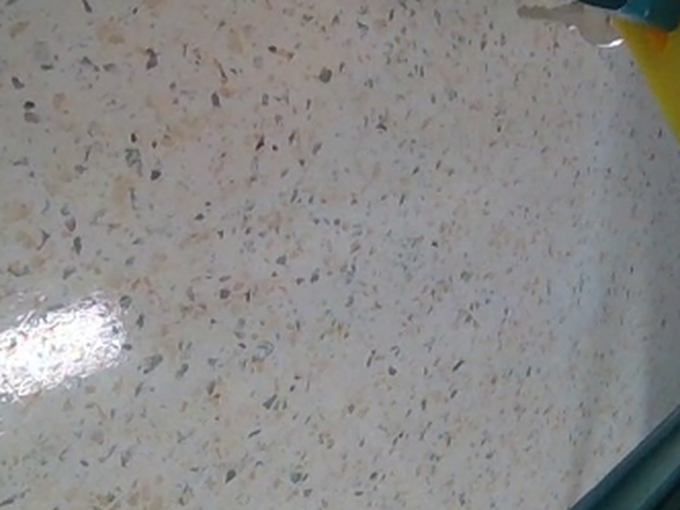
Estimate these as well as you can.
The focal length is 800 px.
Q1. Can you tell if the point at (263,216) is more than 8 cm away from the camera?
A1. Yes.

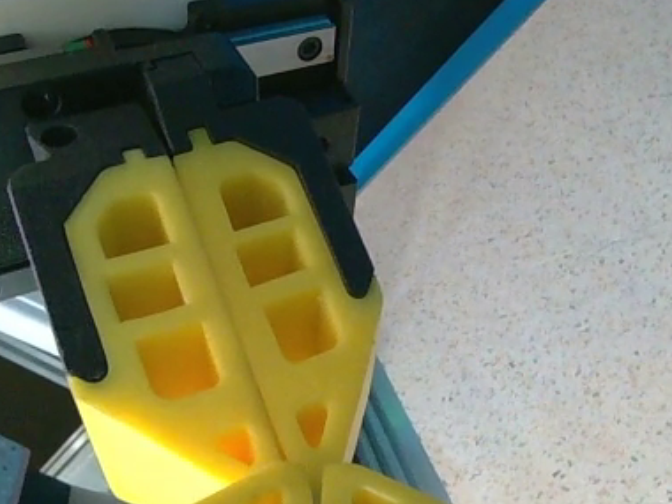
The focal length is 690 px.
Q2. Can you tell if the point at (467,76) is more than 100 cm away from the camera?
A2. No.

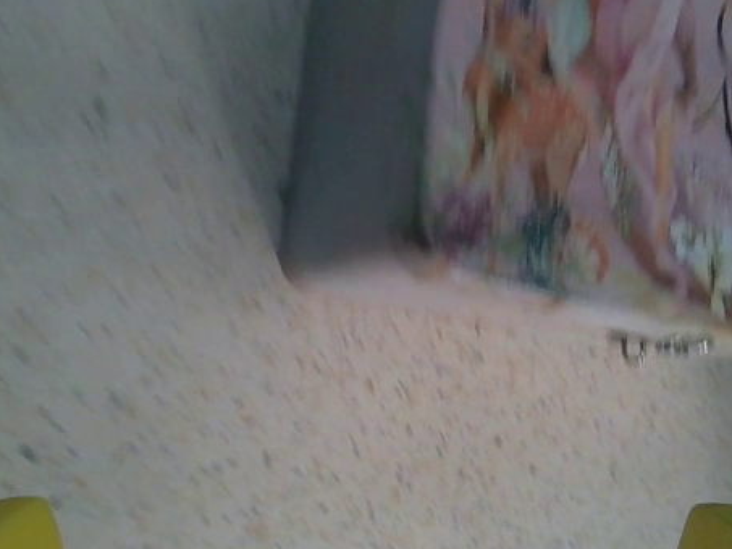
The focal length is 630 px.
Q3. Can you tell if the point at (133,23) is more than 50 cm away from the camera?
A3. No.

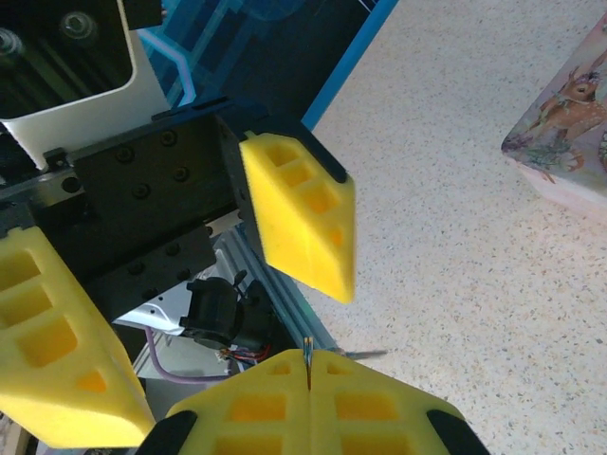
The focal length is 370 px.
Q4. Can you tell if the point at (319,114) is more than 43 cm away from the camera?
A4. Yes.

